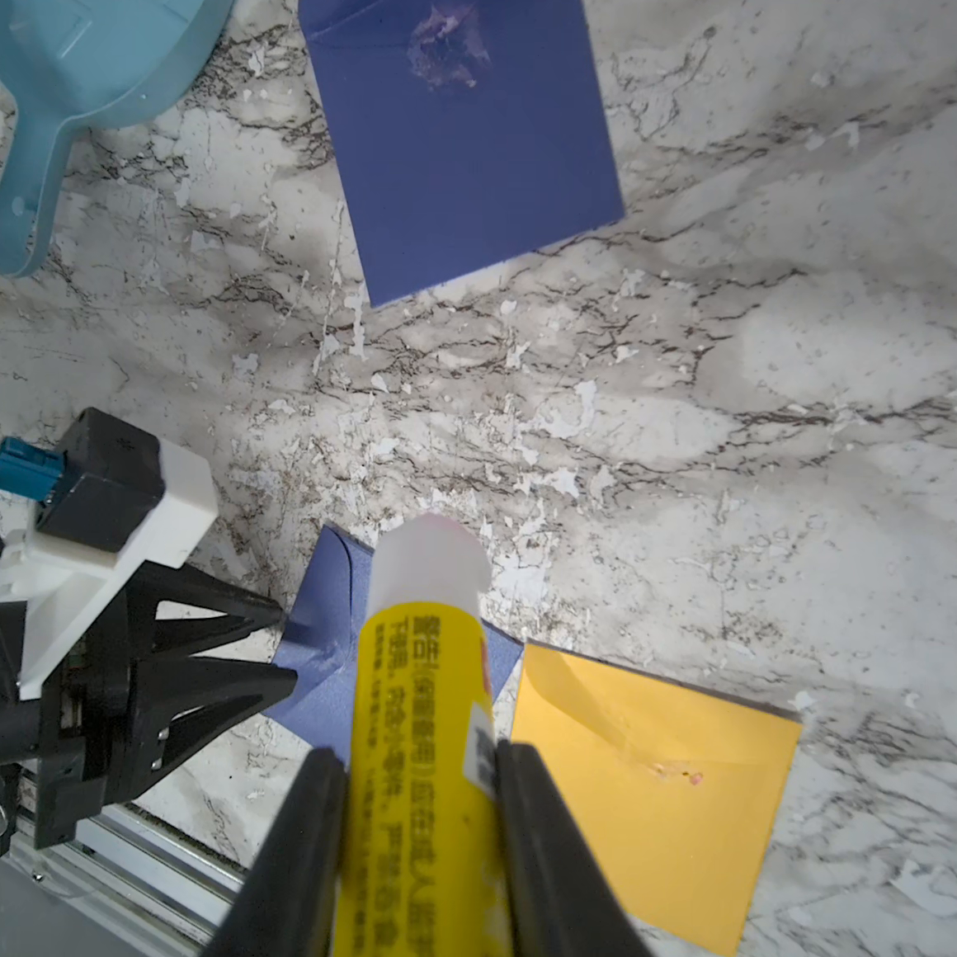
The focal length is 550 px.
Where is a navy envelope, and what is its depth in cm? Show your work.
Pixel: (454, 63)
Endpoints: (332, 144), (595, 78)
Size in the image = √((595 − 332)² + (144 − 78)²) = 271 px
Real size ≈ 11.1 cm
Distance = focal length × real size ÷ size in the image = 550 × 11.1 ÷ 271 = 22.5 cm
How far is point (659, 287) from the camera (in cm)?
21.5
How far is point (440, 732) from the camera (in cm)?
7.5
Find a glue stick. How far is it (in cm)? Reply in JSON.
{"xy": [421, 898], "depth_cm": 6.1}
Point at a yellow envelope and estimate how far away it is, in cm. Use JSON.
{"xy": [669, 761], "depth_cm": 23.9}
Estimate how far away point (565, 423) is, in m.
0.23
